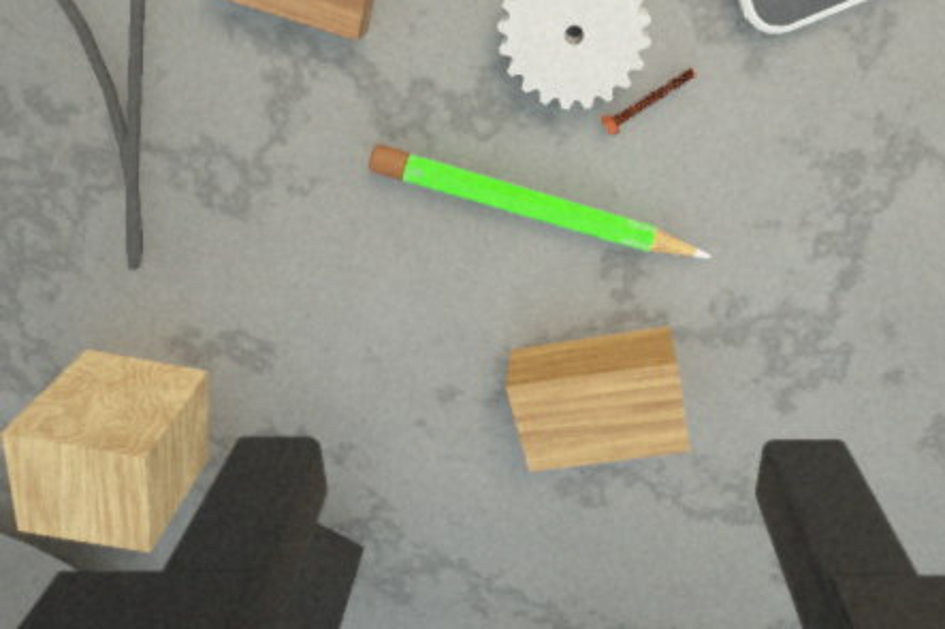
In camera terms, does the TCP go up or down to point at the gear at pixel (562,7)?
A: down
B: up
B
hmm, pixel (65,135)... left of my hand or right?
A: left
B: right
A
Along the gripper's forward direction, how far do the fingertips have left to the bolt at pixel (647,101)?
A: 2.5 cm
B: 5.5 cm
C: 12.0 cm
D: 1.2 cm
C
How much should the claw move across and up or down to aim at the bolt at pixel (647,101)?
A: left by 3.1 cm, then down by 3.0 cm
B: right by 3.1 cm, then down by 3.0 cm
C: right by 3.1 cm, then up by 3.0 cm
D: left by 3.1 cm, then up by 3.0 cm
C
Which side would I find the block at pixel (109,450) on relative to my fingers, left or right?
A: left
B: right
A
